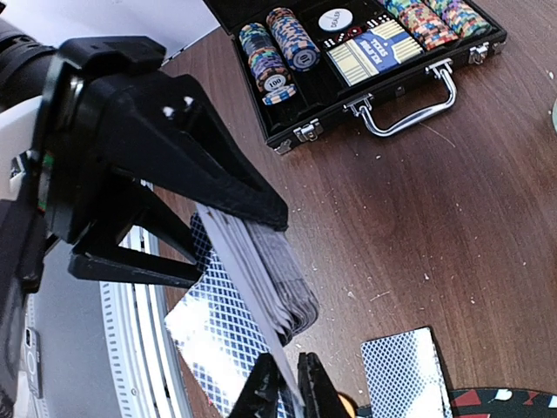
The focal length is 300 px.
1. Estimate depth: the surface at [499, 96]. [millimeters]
About 235 millimeters from the camera.
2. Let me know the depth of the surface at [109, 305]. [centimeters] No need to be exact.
37 centimeters or so.
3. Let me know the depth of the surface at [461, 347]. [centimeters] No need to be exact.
I'd say 20 centimeters.
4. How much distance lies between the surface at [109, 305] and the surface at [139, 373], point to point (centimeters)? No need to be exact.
11 centimeters
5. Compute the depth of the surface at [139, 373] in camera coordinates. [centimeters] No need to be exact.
Approximately 32 centimeters.
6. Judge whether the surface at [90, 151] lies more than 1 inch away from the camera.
Yes.
